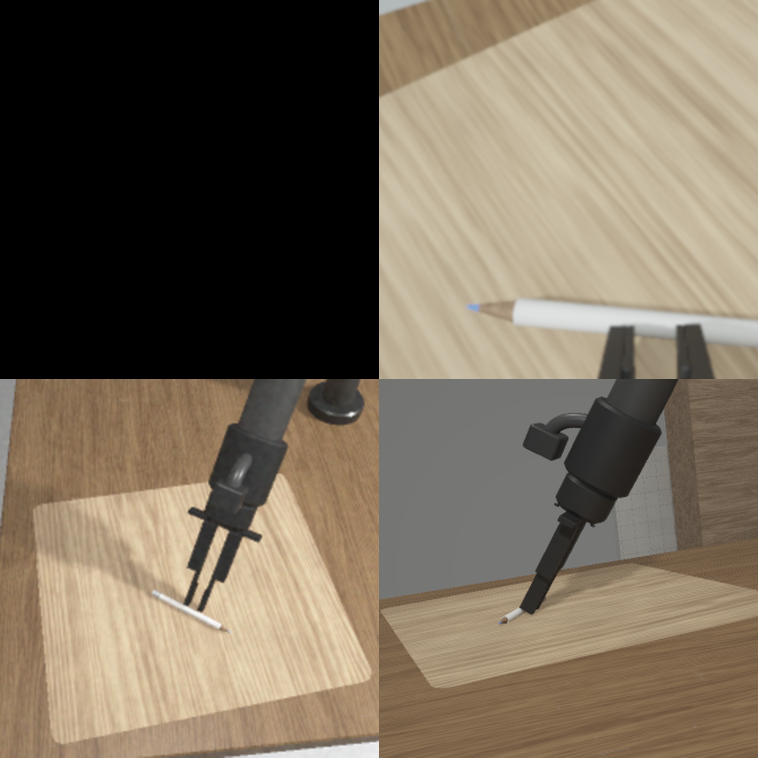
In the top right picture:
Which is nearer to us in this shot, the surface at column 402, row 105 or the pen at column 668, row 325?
the pen at column 668, row 325
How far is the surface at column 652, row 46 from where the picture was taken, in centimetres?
20.8 cm
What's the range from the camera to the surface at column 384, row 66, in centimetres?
21.3 cm
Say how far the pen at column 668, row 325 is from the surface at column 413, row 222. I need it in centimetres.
8.6 cm
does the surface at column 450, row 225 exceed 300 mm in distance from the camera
no
